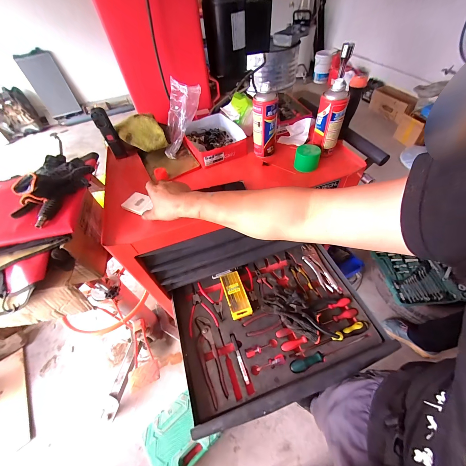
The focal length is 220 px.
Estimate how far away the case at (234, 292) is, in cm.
73.9
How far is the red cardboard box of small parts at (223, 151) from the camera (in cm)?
69.3
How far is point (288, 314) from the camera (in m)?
0.671
